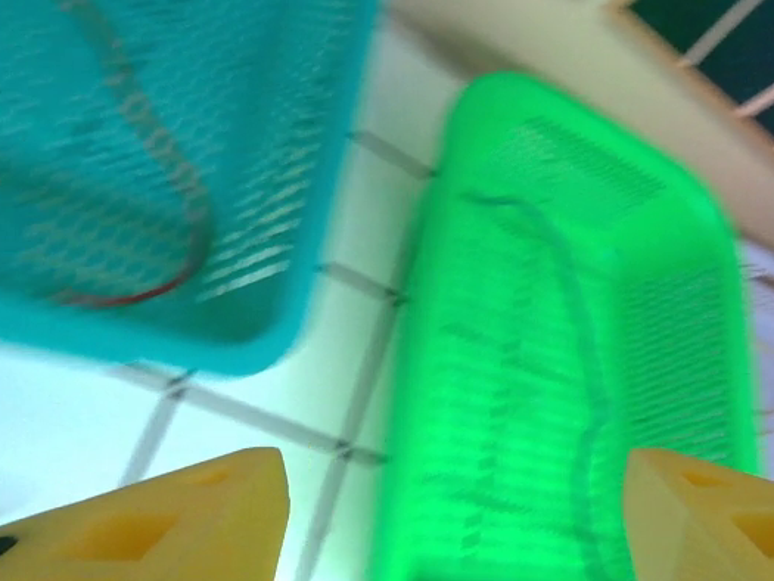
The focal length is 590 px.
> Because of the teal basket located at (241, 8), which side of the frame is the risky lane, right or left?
left
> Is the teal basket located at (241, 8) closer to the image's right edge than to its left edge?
no
